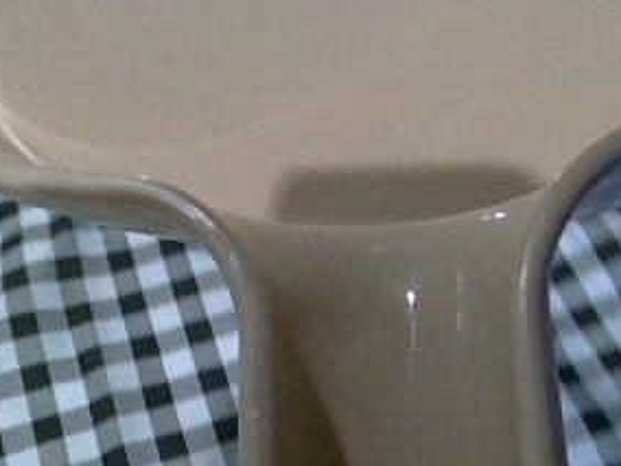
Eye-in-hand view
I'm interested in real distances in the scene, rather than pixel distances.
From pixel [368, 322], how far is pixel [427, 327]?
0.6 centimetres
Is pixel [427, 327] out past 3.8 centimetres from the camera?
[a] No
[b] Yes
b
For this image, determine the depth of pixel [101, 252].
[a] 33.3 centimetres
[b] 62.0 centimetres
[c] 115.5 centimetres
a
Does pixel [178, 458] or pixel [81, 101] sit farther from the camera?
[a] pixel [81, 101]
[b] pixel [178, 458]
b
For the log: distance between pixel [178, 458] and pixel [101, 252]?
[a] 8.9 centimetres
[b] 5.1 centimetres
a
